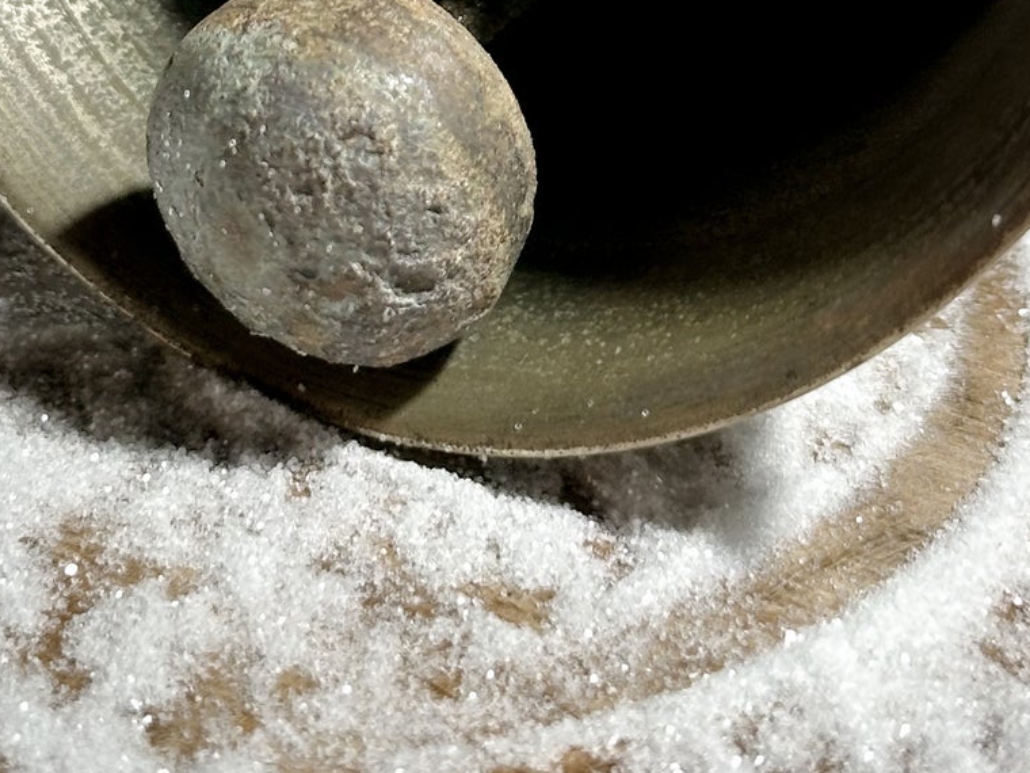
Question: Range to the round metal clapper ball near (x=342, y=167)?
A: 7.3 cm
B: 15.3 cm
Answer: B: 15.3 cm

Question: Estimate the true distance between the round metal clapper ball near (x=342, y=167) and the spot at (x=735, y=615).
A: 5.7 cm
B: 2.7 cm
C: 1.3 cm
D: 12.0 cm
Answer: B: 2.7 cm

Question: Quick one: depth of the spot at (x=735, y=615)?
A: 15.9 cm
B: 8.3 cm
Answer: A: 15.9 cm

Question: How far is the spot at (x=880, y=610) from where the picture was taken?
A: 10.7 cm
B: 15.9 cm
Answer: B: 15.9 cm

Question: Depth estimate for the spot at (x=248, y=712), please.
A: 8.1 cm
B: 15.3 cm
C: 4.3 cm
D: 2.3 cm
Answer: B: 15.3 cm

